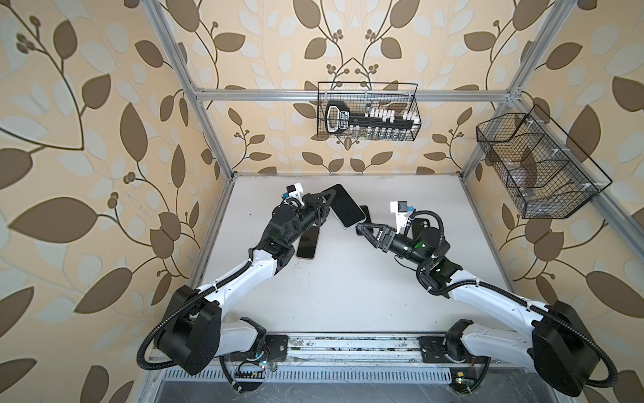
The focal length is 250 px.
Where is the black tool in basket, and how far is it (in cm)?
(339, 119), 85.2 cm
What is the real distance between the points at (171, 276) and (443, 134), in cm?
120.5
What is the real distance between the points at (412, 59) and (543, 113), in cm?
44.4
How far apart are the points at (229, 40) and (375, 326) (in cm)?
105.0
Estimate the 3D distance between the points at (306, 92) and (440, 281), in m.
0.78
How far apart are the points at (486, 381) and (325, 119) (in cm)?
92.6
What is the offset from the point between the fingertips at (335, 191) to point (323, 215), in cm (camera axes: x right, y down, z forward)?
-3.4, 6.7, -4.7
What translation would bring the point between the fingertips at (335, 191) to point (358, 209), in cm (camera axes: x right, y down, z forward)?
6.5, 5.2, -3.5
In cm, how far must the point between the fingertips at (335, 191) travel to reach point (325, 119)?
27.8
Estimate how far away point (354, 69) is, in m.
0.87
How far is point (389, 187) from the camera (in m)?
1.22
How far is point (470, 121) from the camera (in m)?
1.02
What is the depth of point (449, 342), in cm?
66.4
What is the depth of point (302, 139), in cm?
110.1
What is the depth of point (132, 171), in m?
0.68
